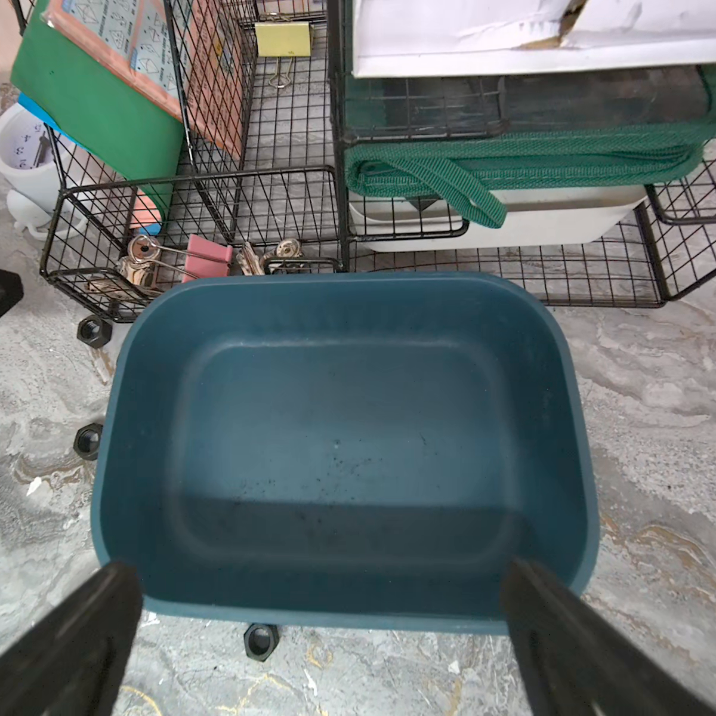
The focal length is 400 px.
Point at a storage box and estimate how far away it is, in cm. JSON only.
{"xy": [336, 284], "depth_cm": 23.9}
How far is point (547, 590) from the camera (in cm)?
7.9
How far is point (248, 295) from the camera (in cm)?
25.9
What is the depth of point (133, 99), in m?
0.285
